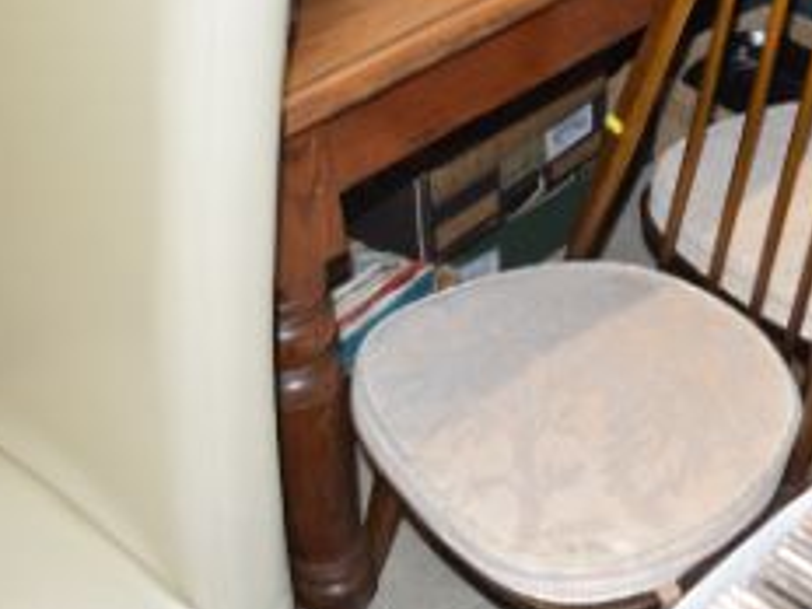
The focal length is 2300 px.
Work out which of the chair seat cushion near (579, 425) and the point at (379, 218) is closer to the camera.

chair seat cushion near (579, 425)

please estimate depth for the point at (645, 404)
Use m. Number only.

2.042

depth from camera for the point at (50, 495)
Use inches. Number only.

74.2

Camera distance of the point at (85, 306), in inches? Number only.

69.3

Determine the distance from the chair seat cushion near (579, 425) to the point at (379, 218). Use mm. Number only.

694

